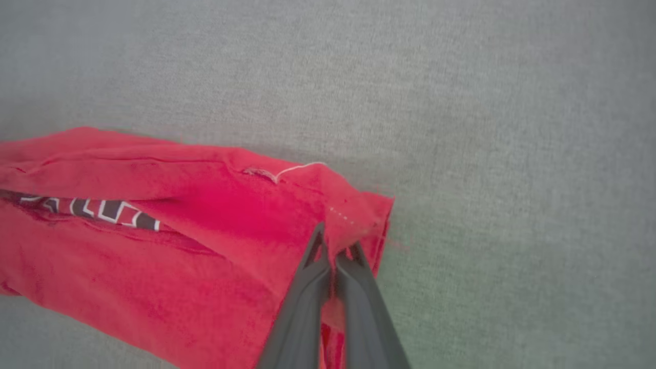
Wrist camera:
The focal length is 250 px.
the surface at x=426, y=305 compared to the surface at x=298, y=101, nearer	the surface at x=426, y=305
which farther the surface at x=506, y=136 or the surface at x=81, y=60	the surface at x=81, y=60
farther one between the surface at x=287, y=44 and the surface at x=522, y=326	the surface at x=287, y=44
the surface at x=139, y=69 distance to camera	231 mm
